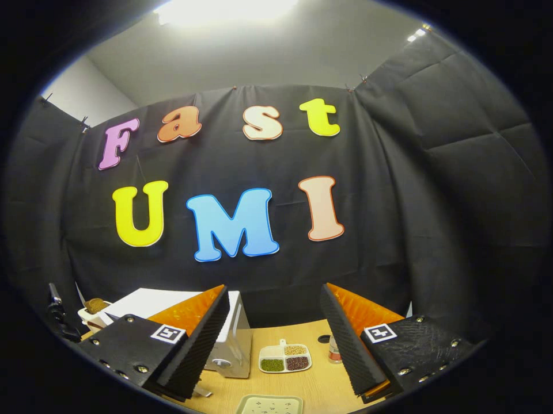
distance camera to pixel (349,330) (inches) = 3
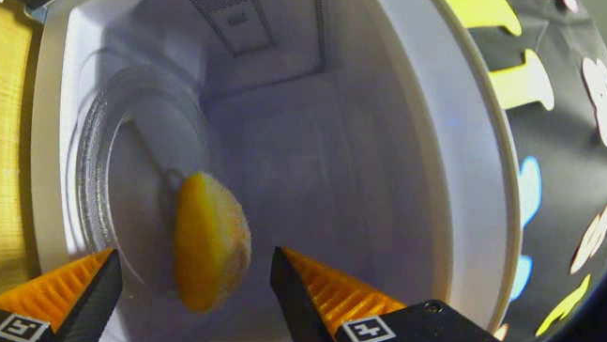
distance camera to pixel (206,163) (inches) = 12
